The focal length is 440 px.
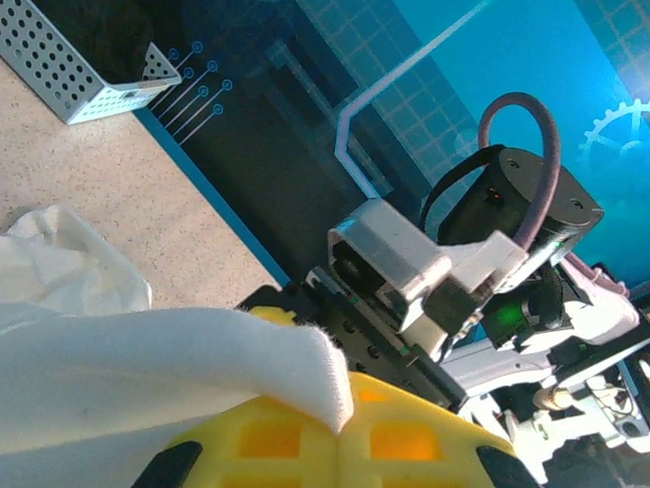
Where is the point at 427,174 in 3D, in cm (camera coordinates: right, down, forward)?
(16.5, -11.2, 69.7)

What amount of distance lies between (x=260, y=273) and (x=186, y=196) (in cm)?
16.7

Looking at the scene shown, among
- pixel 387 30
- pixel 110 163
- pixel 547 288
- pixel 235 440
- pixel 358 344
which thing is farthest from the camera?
pixel 387 30

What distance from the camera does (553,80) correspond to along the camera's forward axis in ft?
2.03

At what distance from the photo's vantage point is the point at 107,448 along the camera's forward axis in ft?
0.33

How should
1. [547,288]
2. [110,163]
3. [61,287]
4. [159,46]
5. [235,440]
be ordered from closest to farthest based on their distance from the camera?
[235,440] → [547,288] → [61,287] → [110,163] → [159,46]

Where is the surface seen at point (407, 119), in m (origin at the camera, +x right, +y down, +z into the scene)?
(0.128, -0.194, 0.672)

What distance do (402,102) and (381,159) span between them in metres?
0.09

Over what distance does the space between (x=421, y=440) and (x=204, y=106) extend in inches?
28.76

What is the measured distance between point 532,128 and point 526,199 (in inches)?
19.99

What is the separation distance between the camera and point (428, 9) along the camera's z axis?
613mm

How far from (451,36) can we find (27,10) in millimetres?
533

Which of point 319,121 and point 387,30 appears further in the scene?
point 319,121

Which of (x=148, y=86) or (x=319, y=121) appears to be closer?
(x=148, y=86)

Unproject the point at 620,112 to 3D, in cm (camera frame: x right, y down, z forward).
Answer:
(42.9, -19.1, 61.7)

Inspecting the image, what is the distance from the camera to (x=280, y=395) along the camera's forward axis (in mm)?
78

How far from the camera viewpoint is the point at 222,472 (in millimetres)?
59

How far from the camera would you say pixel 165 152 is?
0.69m

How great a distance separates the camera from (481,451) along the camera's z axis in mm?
62

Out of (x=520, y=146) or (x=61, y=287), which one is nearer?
(x=61, y=287)

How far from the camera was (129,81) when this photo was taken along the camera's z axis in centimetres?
62.6

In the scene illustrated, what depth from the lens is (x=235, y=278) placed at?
0.66m

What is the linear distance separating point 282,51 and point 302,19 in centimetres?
5.4
